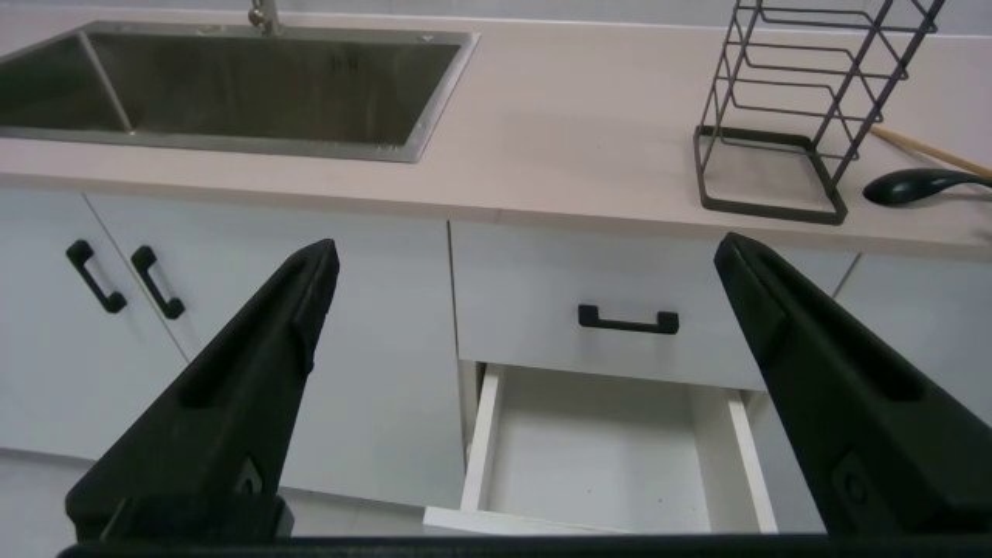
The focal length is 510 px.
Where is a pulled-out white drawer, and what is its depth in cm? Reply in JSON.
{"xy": [611, 454], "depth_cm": 69.7}
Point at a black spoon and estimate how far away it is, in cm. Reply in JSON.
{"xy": [910, 185], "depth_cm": 44.0}
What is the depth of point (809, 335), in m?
0.094
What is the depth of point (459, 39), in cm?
78.1
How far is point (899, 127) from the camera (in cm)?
57.5
